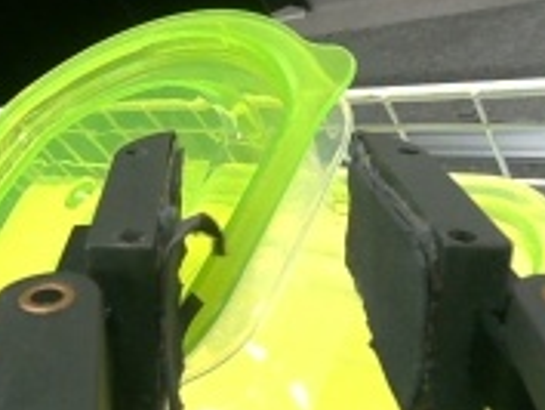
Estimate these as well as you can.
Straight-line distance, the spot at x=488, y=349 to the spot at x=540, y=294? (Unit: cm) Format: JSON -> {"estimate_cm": 0.9}
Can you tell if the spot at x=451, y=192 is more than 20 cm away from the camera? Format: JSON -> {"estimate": false}
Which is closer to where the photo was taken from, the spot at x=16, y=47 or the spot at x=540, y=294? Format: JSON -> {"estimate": "spot at x=540, y=294"}
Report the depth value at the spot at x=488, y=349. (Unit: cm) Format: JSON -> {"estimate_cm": 8.1}
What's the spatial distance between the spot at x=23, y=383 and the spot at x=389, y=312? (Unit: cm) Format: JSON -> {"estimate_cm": 5.1}
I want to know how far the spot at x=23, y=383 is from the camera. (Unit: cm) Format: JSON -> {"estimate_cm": 6.0}
